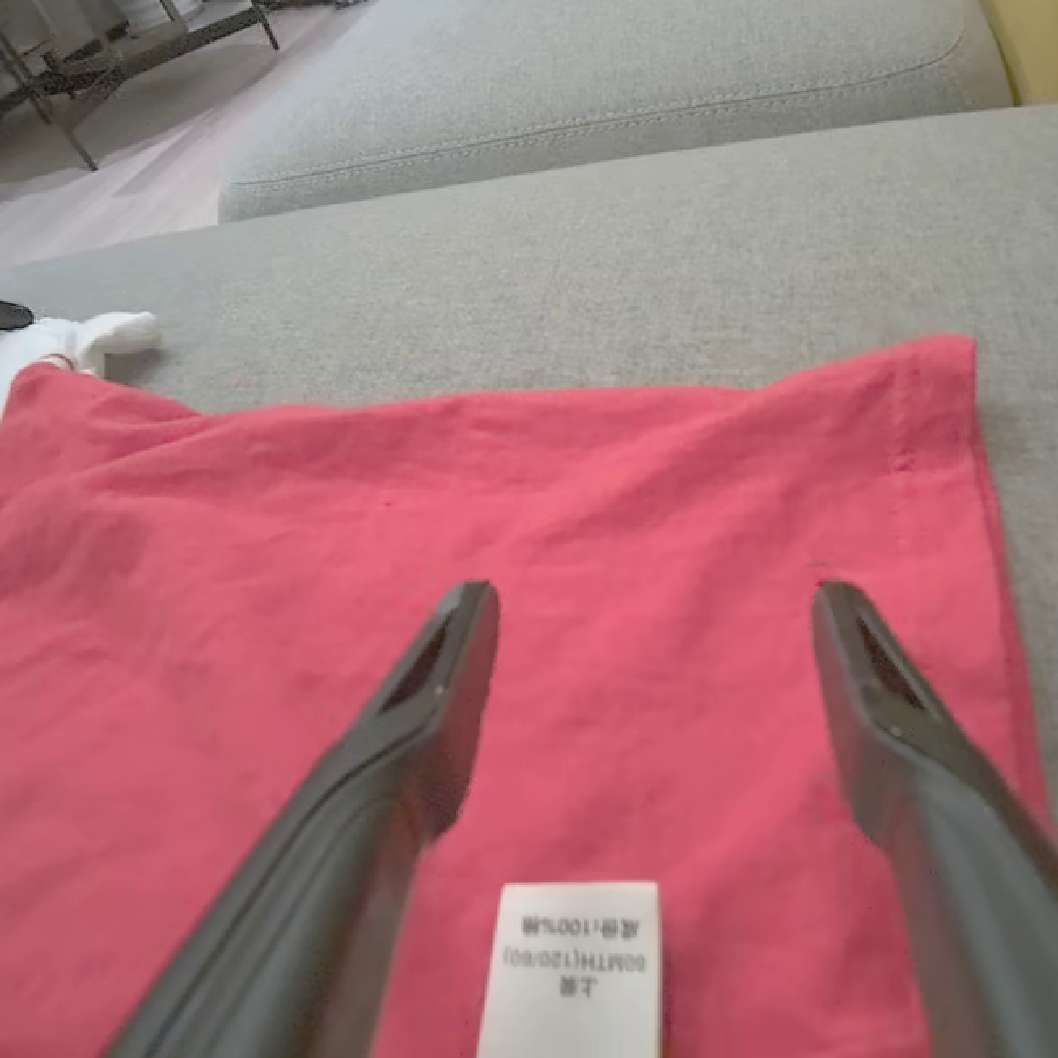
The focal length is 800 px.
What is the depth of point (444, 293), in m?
0.273
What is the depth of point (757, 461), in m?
0.178
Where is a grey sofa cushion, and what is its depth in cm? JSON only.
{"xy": [618, 25], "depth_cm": 51.8}
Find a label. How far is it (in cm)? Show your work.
Pixel: (575, 974)
Edges: (490, 969), (660, 969)
Size in pixels = 660 - 490 = 170 px
True size ≈ 2.6 cm
Distance = focal length · true size / size in pixels = 800 · 2.6 / 170 = 12.2 cm
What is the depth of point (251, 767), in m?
0.161
